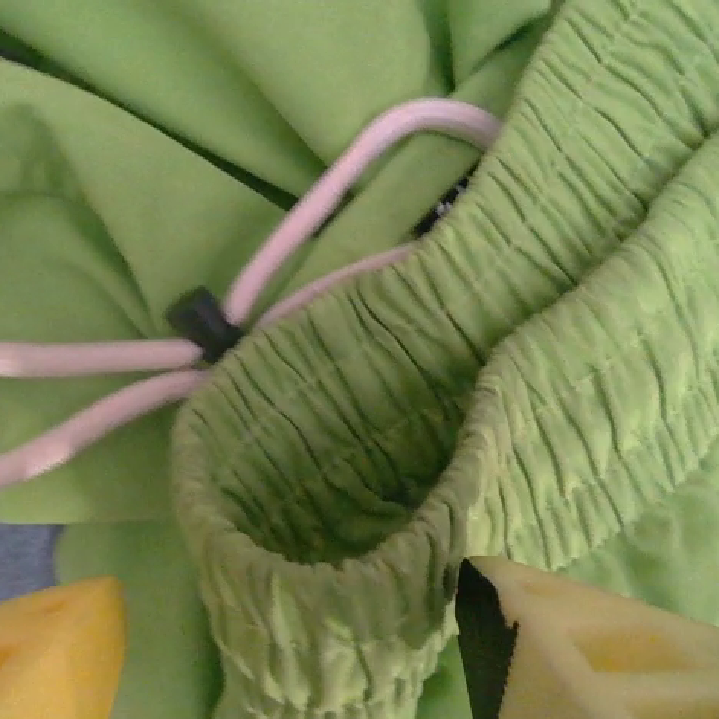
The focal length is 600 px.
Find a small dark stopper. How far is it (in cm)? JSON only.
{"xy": [200, 319], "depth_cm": 12.6}
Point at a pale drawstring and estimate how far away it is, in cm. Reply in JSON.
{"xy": [29, 359], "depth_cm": 12.6}
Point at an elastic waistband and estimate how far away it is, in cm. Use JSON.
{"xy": [319, 502], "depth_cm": 12.1}
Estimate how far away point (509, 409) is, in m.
0.108
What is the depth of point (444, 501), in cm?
9.7
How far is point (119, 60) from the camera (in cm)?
13.2
